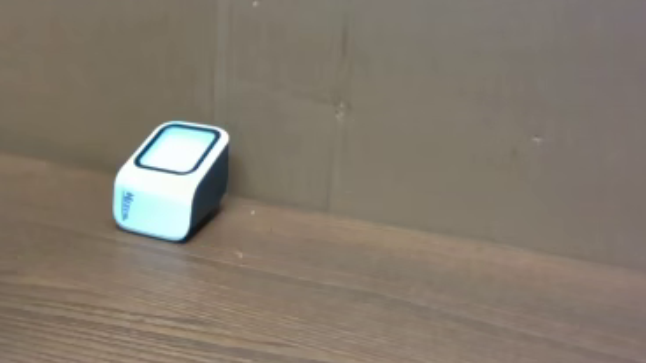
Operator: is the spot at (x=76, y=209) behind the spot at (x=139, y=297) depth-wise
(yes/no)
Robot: Yes
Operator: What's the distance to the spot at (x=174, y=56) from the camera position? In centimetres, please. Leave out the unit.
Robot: 65.4
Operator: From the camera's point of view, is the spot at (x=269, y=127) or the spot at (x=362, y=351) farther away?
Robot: spot at (x=269, y=127)
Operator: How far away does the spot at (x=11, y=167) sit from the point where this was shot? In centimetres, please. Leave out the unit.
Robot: 70.6
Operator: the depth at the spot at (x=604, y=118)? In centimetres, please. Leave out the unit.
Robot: 55.6
